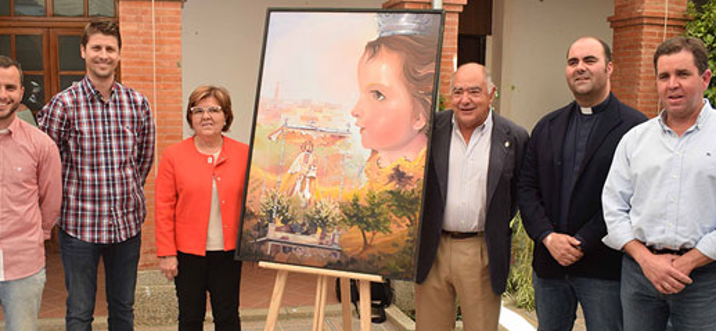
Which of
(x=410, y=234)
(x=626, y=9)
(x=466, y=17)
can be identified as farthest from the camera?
(x=466, y=17)

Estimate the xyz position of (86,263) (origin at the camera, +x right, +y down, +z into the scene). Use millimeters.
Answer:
(-1483, 537, 3642)

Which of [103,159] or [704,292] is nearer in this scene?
[704,292]

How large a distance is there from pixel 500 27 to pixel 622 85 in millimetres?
2093

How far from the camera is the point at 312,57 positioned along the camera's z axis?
3502 millimetres

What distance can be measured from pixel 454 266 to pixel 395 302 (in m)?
2.58

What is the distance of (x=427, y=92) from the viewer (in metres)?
3.36

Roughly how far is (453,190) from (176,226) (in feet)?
4.83

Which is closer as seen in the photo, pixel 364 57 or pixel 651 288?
pixel 651 288

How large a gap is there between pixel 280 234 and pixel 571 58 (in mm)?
1644

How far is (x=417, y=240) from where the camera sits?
3260mm

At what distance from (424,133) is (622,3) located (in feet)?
15.7

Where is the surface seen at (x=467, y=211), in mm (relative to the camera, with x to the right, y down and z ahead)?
(535, 224, 3322)

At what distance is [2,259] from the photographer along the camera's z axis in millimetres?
3095

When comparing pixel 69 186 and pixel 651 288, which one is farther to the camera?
pixel 69 186

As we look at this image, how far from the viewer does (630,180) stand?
2947 millimetres

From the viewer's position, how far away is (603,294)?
124 inches

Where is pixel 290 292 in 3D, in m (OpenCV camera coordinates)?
(-0.65, 1.21, 6.40)

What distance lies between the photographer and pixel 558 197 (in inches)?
128

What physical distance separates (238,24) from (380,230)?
16.9 feet

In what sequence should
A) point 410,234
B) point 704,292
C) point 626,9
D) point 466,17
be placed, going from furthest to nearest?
point 466,17
point 626,9
point 410,234
point 704,292

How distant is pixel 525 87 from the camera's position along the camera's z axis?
887 centimetres

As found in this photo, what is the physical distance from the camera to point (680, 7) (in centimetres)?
694
